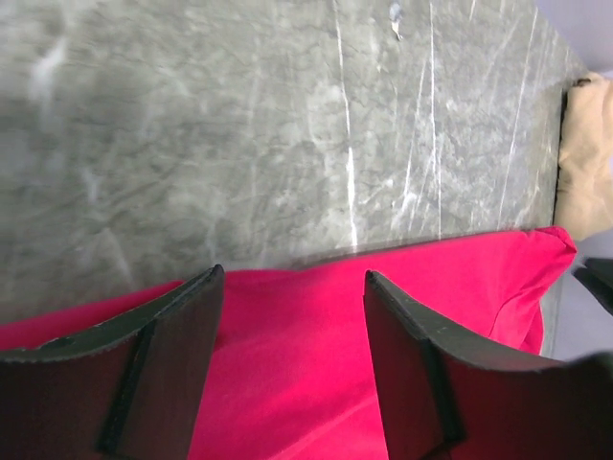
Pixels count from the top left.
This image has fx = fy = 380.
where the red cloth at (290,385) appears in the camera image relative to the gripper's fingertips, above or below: below
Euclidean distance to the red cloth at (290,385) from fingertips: 7.1 centimeters
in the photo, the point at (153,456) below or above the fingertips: below
